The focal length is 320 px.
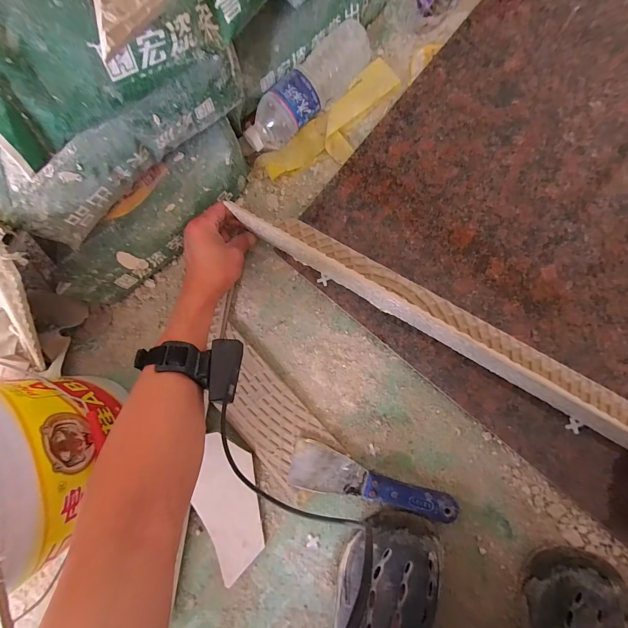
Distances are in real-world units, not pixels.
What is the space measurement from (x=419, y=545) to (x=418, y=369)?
8.17 inches

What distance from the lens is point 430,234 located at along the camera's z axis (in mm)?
445

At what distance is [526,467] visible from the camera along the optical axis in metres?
0.408

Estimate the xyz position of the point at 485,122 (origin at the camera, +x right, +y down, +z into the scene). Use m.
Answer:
(0.240, -0.269, 0.447)

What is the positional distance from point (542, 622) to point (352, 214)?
54.5 centimetres

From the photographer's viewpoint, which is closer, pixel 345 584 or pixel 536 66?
pixel 345 584

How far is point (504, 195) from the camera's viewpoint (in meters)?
0.438

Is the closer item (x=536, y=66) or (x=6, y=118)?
(x=6, y=118)

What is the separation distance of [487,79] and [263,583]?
2.544 ft

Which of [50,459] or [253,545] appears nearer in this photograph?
[50,459]

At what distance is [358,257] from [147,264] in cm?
30.6

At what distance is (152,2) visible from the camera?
20.6 centimetres

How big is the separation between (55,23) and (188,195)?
0.715 feet

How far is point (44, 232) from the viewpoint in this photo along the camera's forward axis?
0.354 meters

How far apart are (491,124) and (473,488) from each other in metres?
0.496

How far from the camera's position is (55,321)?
50.4cm

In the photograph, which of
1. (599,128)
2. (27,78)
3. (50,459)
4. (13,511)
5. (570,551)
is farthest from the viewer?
(599,128)

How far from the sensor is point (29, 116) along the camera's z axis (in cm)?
23.2

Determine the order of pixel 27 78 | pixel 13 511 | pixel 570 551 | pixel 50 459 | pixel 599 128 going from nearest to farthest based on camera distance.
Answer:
pixel 27 78 → pixel 13 511 → pixel 50 459 → pixel 570 551 → pixel 599 128

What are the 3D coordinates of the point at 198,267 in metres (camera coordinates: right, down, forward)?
(-0.140, -0.056, 0.387)

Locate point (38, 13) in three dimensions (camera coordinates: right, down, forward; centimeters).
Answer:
(-17.8, -19.4, 20.6)

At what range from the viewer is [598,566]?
358 mm

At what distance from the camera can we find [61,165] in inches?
12.36
